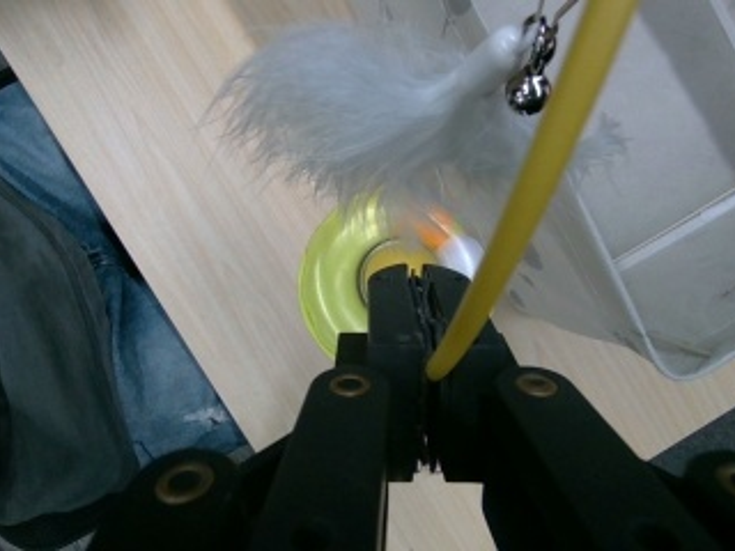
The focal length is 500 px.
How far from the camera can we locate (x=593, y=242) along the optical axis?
0.755ft

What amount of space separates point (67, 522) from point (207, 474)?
61.6 centimetres

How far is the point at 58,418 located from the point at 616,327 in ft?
1.450

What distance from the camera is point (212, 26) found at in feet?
1.373

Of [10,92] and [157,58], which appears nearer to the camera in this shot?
[157,58]

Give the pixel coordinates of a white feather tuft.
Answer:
(368,104)

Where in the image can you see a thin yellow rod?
(527, 182)

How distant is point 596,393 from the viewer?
0.435 metres

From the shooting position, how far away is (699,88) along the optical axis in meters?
0.420

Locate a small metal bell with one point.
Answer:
[522,92]

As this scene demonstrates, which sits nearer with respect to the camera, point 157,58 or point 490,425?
point 490,425

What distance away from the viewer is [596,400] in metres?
0.435

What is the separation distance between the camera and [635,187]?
42.3 cm

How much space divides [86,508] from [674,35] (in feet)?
2.375

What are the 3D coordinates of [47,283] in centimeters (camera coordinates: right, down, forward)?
(-26.5, 0.7, 41.1)

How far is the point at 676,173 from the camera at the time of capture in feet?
1.387

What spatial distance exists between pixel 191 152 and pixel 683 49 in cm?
42.6

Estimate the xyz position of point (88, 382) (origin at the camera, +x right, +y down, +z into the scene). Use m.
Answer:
(-0.246, 0.094, 0.438)

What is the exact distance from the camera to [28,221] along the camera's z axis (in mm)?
427

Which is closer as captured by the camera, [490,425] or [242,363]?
[490,425]
